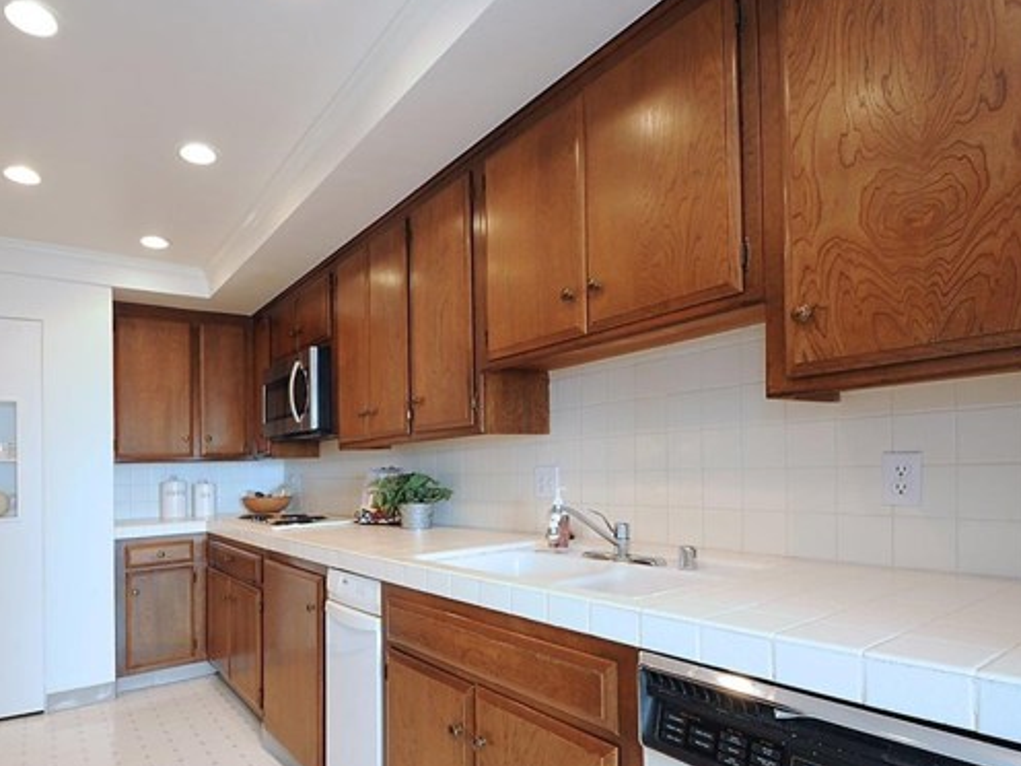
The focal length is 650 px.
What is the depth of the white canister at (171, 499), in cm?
411.3
